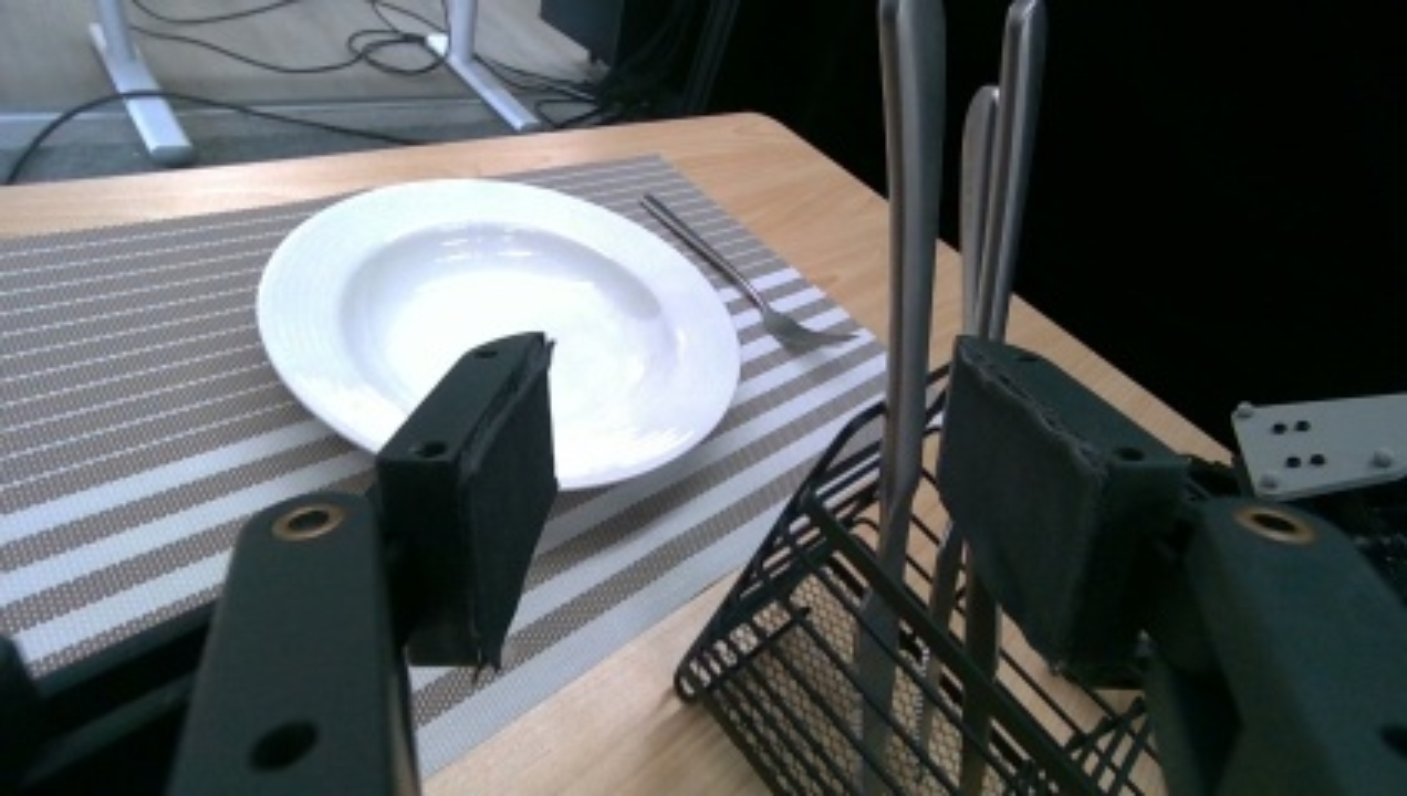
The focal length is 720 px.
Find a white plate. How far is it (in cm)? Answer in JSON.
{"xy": [433, 266], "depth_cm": 36.3}
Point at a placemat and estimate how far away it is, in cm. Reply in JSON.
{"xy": [164, 439], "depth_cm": 27.1}
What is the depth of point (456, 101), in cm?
186.6
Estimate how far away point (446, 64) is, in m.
1.996
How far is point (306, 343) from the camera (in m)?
0.282
